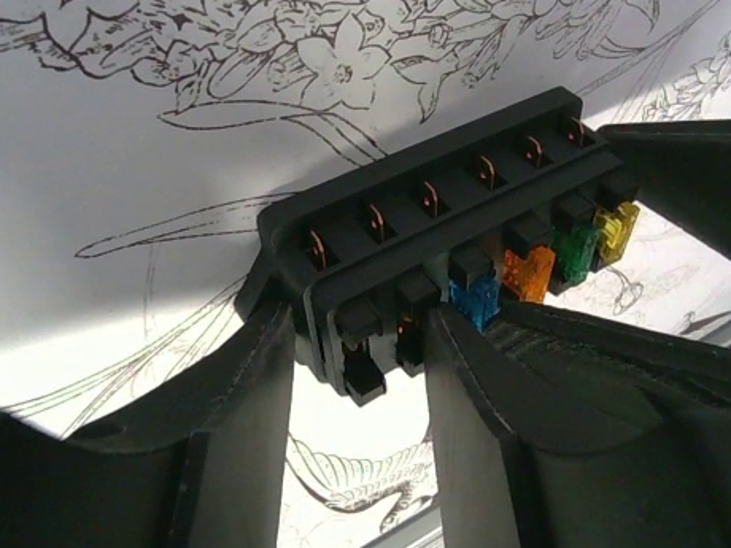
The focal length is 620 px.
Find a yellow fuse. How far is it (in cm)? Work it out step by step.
Location: (614, 223)
Edge pixels: (602, 256), (621, 204)
Size in the image = sqrt((621 - 602)**2 + (256 - 204)**2) = 55 px
True size ~ 1.5 cm
Distance = focal length * true size / size in the image = 620 * 1.5 / 55 = 16.9 cm
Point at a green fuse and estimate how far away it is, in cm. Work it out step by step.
Location: (576, 250)
Edge pixels: (563, 279), (582, 225)
Size in the image = sqrt((582 - 563)**2 + (279 - 225)**2) = 57 px
True size ~ 1.6 cm
Distance = focal length * true size / size in the image = 620 * 1.6 / 57 = 17.4 cm
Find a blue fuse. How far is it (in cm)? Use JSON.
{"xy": [477, 302], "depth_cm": 14.7}
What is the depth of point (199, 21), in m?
0.11
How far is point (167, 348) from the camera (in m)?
0.15
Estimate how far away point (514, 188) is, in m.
0.15
